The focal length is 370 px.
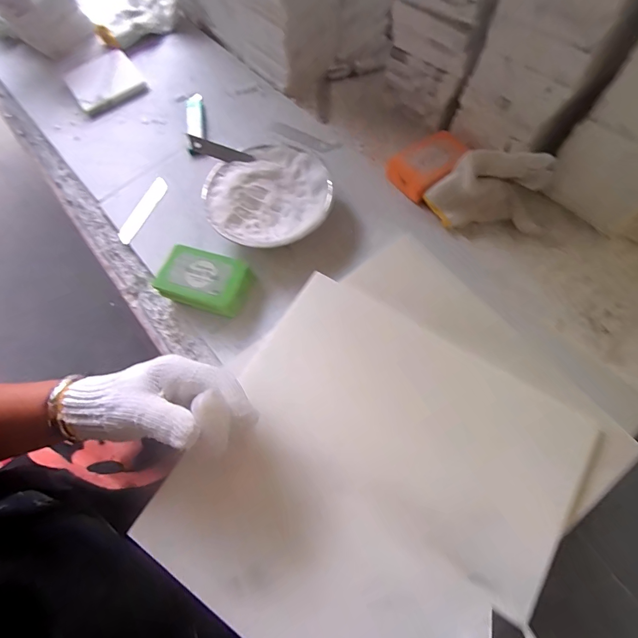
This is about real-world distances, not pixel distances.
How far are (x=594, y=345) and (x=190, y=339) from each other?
0.43 metres

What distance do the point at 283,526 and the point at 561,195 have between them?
47.4cm

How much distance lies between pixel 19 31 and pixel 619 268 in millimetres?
955

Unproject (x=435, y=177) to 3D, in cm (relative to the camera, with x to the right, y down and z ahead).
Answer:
(13.8, -16.7, 43.6)

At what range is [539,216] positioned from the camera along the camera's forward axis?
44.1 centimetres

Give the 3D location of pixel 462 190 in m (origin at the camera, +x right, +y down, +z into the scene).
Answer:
(0.164, -0.147, 0.421)

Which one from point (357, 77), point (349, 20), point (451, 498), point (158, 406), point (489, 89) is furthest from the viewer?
point (357, 77)

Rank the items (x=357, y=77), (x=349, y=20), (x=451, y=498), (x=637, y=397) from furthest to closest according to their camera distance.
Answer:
(x=357, y=77) > (x=349, y=20) > (x=637, y=397) > (x=451, y=498)

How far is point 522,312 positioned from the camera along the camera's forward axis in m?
0.40

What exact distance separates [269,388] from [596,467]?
0.985 feet

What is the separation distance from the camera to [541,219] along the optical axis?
44.0 centimetres

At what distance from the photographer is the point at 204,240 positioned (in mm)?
461

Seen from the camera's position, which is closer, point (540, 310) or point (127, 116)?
point (540, 310)

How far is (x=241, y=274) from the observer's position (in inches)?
15.96

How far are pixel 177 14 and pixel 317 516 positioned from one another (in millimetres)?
785

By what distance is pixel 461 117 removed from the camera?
1.533 feet

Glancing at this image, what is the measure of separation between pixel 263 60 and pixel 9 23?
432 millimetres

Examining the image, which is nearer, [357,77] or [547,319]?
[547,319]

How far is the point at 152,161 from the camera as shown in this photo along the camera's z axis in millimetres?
519

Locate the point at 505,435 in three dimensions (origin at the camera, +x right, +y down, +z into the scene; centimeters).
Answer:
(17.5, 10.9, 34.5)

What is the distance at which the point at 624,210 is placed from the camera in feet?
1.38

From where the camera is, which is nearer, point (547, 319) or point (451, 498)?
point (451, 498)

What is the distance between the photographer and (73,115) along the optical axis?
0.57 metres
